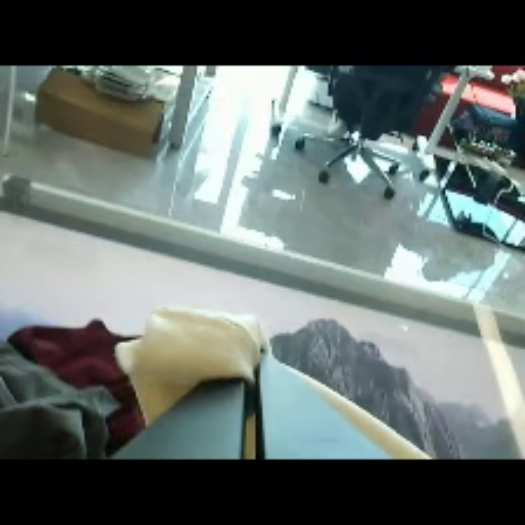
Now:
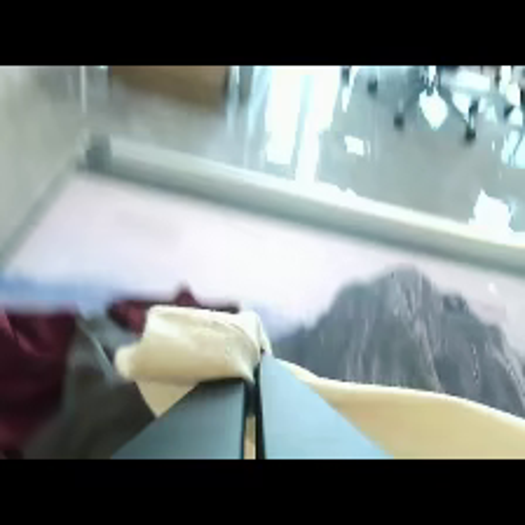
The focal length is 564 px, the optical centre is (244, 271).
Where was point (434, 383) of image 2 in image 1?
hidden
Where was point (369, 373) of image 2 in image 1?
hidden
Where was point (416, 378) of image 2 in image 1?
hidden
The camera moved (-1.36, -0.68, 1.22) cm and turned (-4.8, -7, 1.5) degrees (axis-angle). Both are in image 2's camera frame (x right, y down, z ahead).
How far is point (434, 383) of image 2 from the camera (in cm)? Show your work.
Same point in image 1: hidden, so can't triangulate
Estimated depth ≈ 75.8 cm
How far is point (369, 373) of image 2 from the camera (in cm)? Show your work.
Same point in image 1: hidden, so can't triangulate
Estimated depth ≈ 76.1 cm
